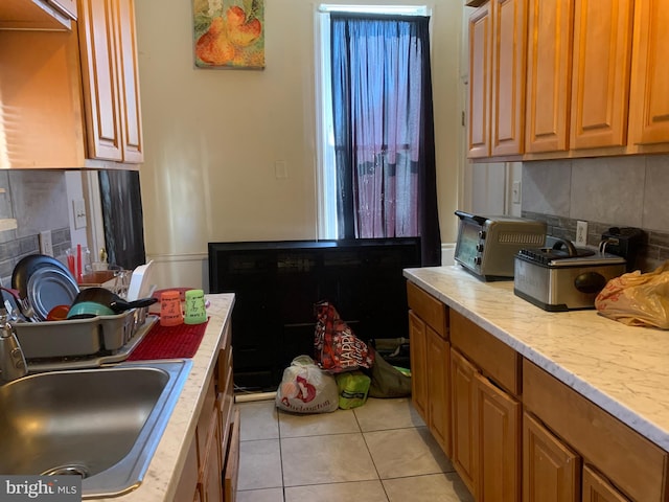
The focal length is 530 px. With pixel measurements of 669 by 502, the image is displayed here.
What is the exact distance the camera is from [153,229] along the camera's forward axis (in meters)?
3.46

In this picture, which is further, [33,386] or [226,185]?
[226,185]

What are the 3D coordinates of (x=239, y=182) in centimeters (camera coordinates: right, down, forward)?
(-62, -45, 348)

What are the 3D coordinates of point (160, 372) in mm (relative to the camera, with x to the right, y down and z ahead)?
(-447, 313, 1366)

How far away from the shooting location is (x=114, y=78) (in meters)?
1.82

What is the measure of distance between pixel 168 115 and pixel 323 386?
193 cm

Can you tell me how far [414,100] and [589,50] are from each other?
181 cm

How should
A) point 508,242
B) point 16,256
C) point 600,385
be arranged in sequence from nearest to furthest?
point 600,385, point 16,256, point 508,242

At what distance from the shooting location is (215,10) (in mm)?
3250

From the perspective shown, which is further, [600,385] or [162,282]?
[162,282]

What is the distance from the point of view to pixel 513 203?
2928 millimetres

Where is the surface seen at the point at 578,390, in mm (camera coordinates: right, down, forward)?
(588, 336, 1281)

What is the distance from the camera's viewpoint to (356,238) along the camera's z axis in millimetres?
3539

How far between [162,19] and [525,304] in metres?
2.73

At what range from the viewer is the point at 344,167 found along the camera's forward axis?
11.4ft

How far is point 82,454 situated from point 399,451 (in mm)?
1749

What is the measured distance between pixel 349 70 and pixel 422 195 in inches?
36.7

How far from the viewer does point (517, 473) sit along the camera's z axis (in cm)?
165

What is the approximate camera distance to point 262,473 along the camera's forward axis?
97.2 inches

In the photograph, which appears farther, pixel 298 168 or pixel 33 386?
pixel 298 168

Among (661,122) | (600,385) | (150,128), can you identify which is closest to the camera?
(600,385)

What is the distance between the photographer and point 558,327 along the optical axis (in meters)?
1.64

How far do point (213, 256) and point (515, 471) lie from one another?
2.18 metres
